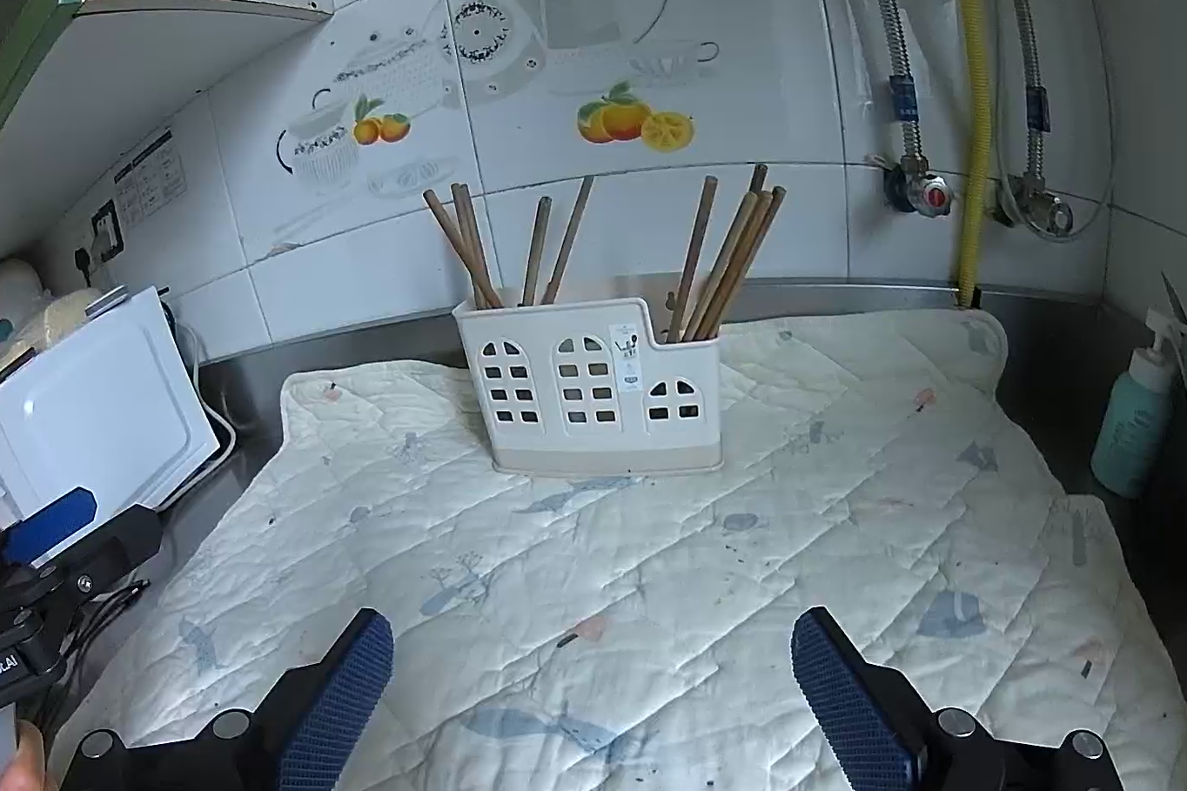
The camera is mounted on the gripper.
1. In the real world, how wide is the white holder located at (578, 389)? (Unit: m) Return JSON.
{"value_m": 0.188}
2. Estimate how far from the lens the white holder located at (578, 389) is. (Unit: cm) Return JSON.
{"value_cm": 39.0}
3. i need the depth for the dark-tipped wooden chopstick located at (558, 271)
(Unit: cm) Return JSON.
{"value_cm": 40.0}
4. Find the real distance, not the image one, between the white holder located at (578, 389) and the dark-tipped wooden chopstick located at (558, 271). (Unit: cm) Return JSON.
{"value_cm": 9.8}
